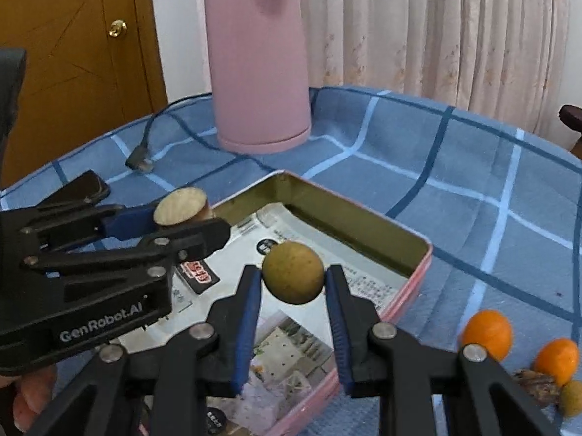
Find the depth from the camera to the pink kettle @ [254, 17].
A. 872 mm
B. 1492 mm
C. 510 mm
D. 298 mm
D
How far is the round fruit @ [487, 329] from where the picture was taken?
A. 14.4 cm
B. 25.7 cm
A
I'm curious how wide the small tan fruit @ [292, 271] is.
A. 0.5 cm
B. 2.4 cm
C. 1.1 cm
B
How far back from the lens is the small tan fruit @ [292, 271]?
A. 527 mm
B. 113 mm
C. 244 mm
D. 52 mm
B
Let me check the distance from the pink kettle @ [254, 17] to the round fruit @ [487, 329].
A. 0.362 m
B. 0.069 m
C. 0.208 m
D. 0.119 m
A
